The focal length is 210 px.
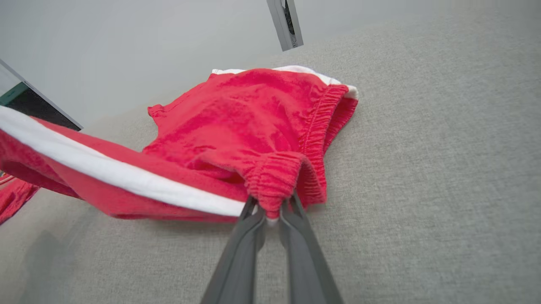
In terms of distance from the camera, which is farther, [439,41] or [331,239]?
[439,41]

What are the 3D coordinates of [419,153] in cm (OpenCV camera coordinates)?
(10.9, -1.1, 15.1)

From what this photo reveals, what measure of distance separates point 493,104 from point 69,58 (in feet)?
3.59

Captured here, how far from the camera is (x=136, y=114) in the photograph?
0.41 metres

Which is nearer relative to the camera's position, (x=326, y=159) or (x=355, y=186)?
(x=355, y=186)

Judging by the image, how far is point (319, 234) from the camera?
0.467ft

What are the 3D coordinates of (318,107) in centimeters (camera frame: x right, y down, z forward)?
(4.0, -5.0, 17.2)

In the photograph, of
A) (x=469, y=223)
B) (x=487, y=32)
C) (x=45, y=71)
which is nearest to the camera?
(x=469, y=223)

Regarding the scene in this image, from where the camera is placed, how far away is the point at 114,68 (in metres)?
0.72

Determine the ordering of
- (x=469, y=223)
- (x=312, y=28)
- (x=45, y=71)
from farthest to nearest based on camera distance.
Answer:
(x=45, y=71)
(x=312, y=28)
(x=469, y=223)

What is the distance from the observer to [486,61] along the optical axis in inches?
7.41

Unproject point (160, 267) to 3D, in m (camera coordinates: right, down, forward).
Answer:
(-0.092, 0.083, 0.173)

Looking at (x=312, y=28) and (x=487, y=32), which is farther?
(x=312, y=28)

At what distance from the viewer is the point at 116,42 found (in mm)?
659

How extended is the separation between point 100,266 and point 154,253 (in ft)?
0.22

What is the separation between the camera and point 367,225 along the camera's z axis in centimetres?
13.5

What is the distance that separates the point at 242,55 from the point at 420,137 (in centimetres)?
64.1

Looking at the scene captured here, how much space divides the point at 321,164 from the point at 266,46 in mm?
612

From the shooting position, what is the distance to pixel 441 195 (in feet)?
0.43

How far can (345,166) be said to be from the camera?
0.540ft

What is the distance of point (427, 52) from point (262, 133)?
8.36 inches

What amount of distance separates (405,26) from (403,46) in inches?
2.71

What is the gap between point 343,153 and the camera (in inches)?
6.78
